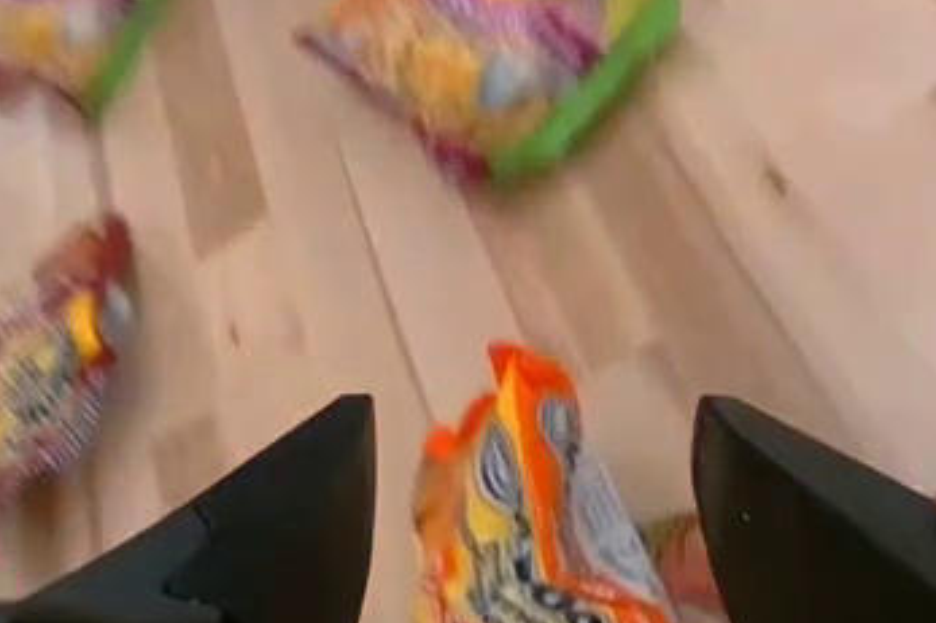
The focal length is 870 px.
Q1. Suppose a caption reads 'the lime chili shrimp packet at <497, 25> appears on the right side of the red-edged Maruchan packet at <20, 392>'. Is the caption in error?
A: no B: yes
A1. A: no

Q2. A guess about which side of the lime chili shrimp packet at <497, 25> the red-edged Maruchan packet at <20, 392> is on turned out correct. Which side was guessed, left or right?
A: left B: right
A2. A: left

